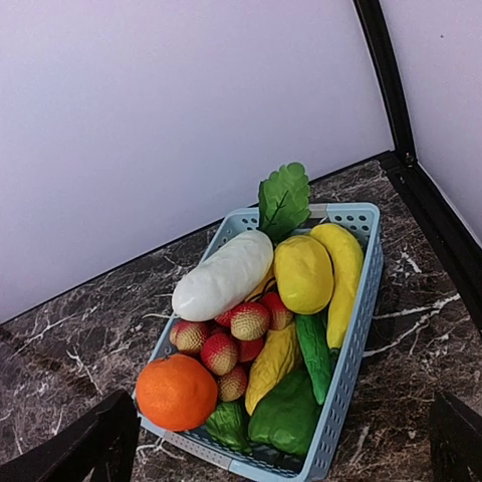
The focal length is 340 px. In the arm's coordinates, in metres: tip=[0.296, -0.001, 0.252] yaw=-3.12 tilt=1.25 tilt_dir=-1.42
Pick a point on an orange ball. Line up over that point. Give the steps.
Orange ball: pixel (176, 389)
Spot straight below the gripper: (384, 474)
Gap right in the picture: about -0.145 m
Gap up in the picture: about 0.067 m
Picture right, in the arm's axes = (cos(yaw), sin(yaw)) = (cos(-3.12), sin(-3.12)) = (-1.000, -0.022)
Picture up, in the arm's axes = (-sin(yaw), cos(yaw)) = (0.022, -1.000)
Move = gap right * picture right + gap up * picture up = -0.145 * (-1.000, -0.022) + 0.067 * (0.022, -1.000) = (0.146, -0.064) m
Goal = tip + move = (0.296, -0.001) + (0.146, -0.064) = (0.442, -0.065) m
Length of the move = sqrt(0.146^2 + (-0.064)^2) = 0.159 m
Lined up before the move (within 0.02 m)? 0.159 >= 0.02, so no
